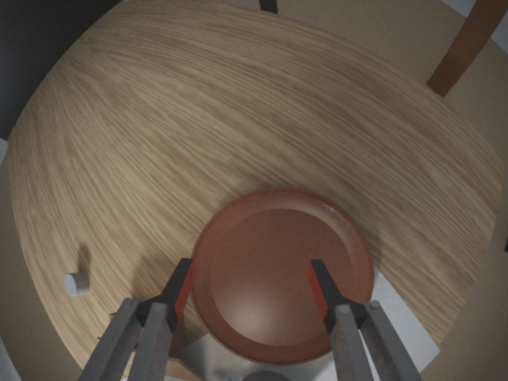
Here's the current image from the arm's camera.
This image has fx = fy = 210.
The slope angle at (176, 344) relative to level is 90 deg.
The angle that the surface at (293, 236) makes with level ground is 0 deg.
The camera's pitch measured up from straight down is 17 deg.
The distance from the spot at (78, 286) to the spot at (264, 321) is 0.28 metres.
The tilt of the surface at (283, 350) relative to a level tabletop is 24 deg.
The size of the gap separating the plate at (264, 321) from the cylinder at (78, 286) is 0.20 metres.
